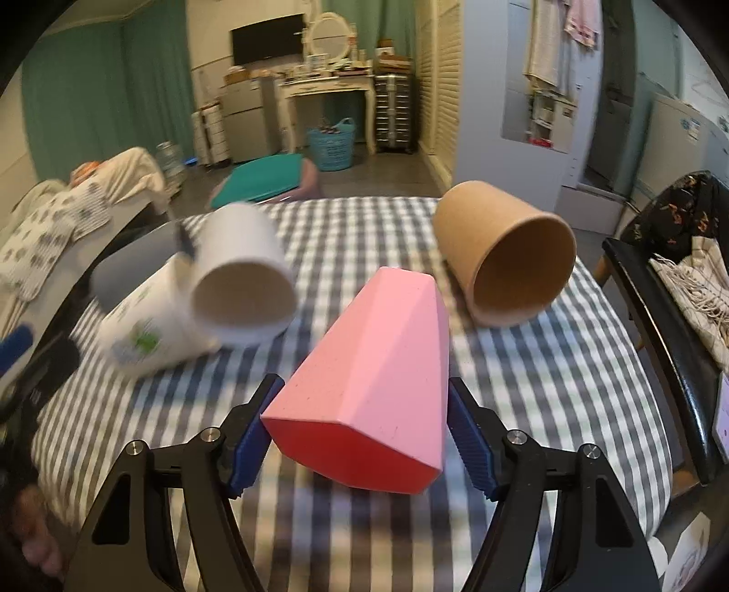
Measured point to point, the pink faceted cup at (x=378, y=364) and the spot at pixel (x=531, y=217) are 117 mm apart.
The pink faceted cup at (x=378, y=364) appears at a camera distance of 85 mm.
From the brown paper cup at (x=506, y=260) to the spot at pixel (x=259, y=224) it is 195 mm.
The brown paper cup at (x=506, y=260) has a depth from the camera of 211 mm.
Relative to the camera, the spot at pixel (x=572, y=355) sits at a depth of 162 mm.
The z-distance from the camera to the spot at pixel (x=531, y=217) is 128 mm.
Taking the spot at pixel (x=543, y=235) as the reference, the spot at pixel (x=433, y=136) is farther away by 1491 mm.
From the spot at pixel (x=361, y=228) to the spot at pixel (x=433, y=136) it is 1829 mm.
